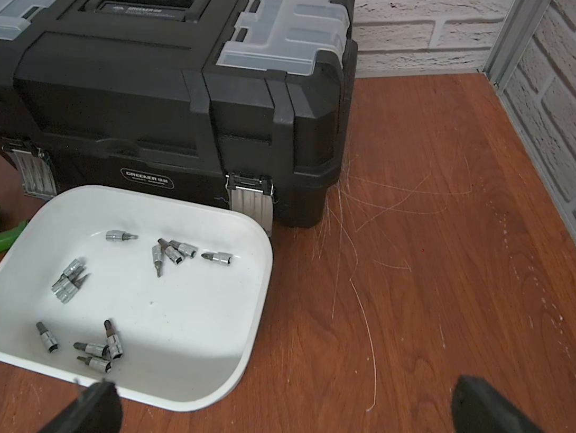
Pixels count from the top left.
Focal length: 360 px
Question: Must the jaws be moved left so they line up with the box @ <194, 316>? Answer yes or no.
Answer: Yes

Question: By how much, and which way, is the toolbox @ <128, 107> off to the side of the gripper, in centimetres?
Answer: From here, 14.2 cm left.

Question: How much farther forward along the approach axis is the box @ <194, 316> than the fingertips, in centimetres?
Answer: It's 20.6 cm.

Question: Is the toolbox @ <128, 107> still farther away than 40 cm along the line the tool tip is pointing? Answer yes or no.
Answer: No

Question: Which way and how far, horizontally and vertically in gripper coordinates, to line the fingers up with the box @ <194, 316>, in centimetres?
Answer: Shift 9.6 cm left and 16.9 cm down.

